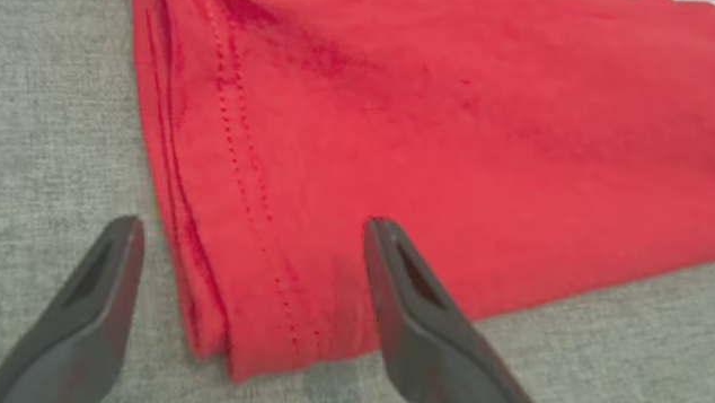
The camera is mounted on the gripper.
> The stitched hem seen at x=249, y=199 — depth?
11.6 centimetres
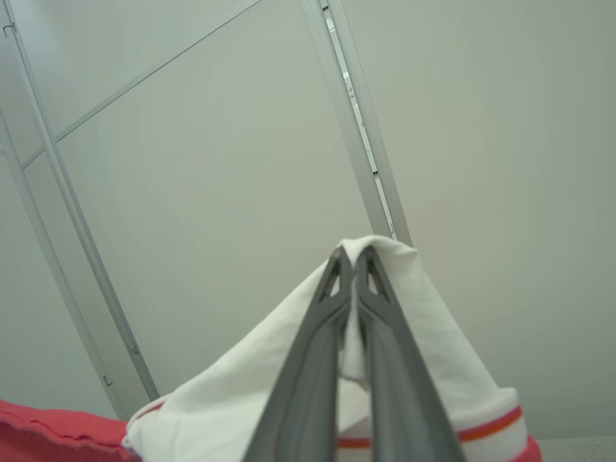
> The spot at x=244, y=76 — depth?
62.6 centimetres
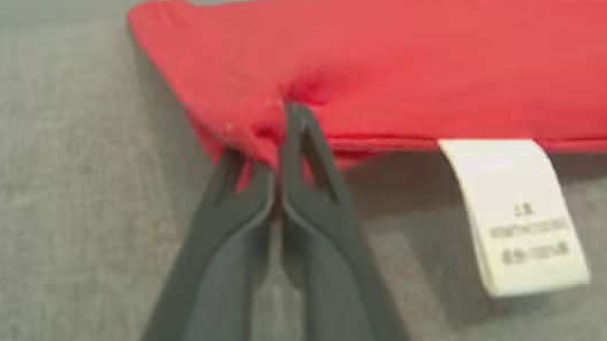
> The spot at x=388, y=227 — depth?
13.2 centimetres
